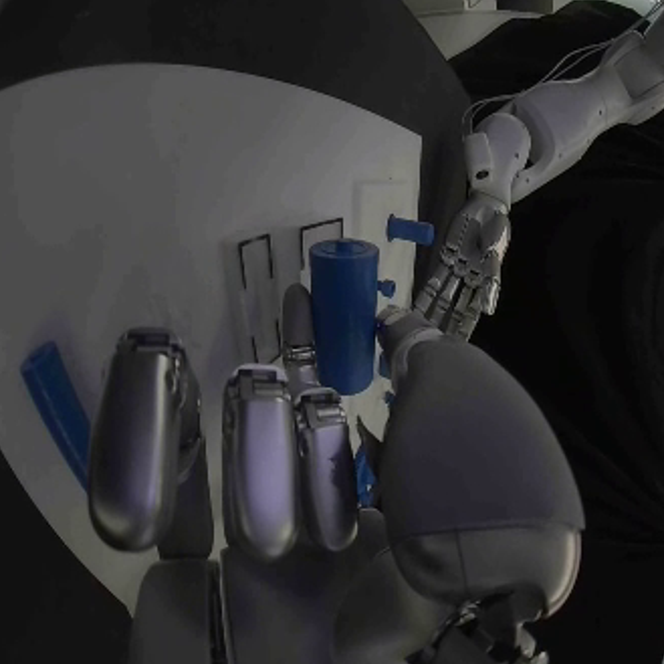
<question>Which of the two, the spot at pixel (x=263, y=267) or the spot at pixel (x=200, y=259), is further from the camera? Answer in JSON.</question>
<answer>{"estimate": "spot at pixel (x=263, y=267)"}</answer>
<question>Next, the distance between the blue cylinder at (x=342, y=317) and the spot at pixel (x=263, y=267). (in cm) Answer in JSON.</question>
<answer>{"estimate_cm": 5.0}</answer>
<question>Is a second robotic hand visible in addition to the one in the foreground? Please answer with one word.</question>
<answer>Yes</answer>
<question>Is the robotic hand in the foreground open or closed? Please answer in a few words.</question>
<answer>It is partly open.</answer>
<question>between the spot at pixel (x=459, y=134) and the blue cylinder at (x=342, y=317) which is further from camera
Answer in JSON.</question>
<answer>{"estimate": "spot at pixel (x=459, y=134)"}</answer>
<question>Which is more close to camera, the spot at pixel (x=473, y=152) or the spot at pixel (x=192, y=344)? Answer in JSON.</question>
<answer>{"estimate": "spot at pixel (x=192, y=344)"}</answer>
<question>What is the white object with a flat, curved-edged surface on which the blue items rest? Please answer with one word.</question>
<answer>Table</answer>
